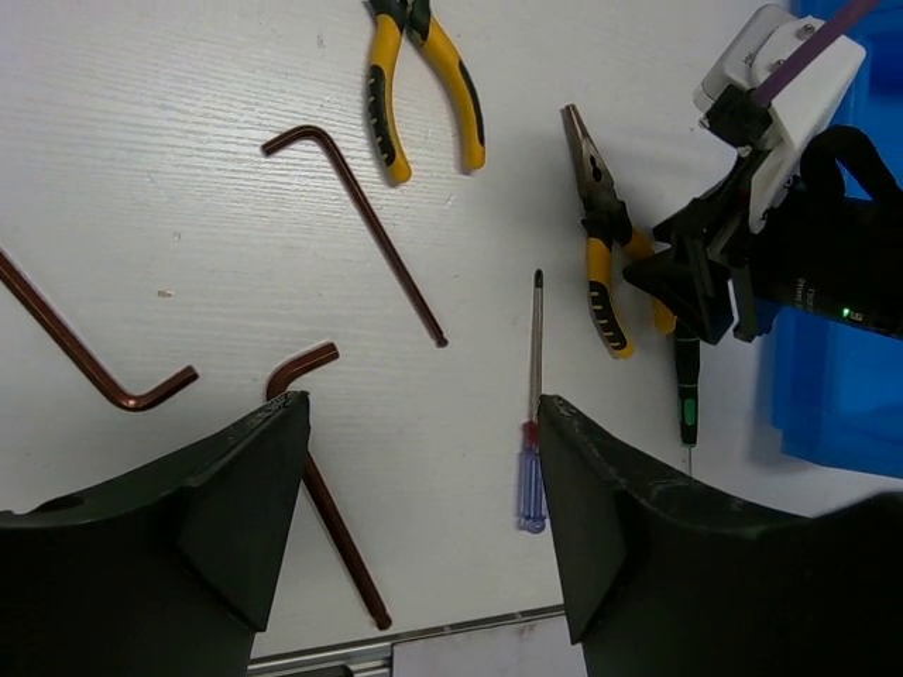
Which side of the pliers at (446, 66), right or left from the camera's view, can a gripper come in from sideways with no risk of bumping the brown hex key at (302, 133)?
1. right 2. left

1

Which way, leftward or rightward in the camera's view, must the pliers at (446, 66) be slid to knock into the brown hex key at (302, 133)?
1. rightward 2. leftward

2

